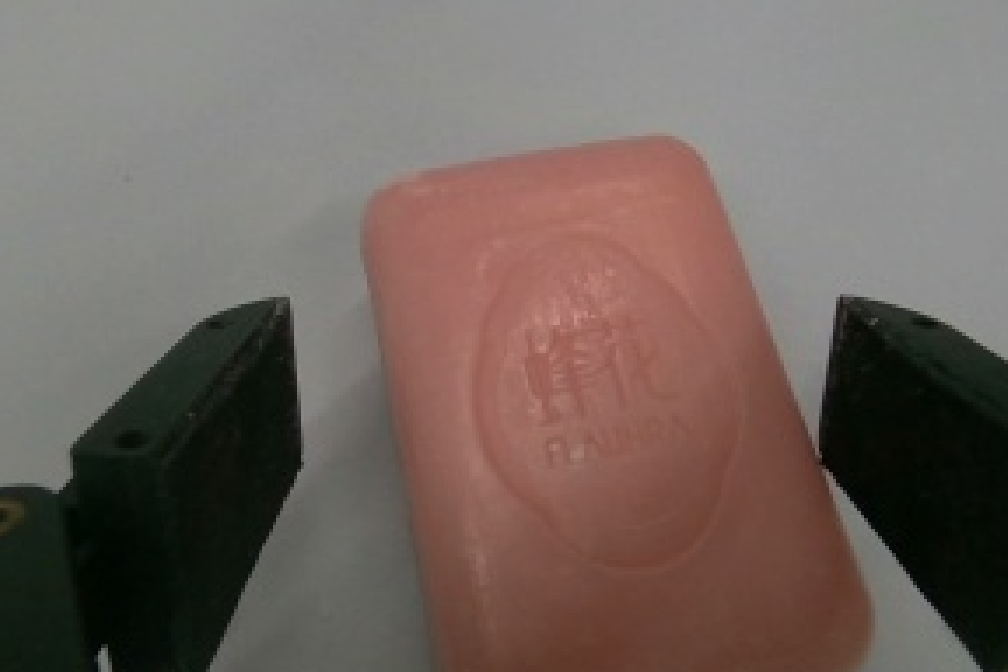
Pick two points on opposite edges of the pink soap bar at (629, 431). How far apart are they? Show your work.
Real size ≈ 5.0 cm
Edges: (407, 471), (793, 402)
Apparent size = √((793 - 407)² + (471 - 402)²) = 392 px
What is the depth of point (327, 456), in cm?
11.9
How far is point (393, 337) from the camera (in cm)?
10.1
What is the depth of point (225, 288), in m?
0.130
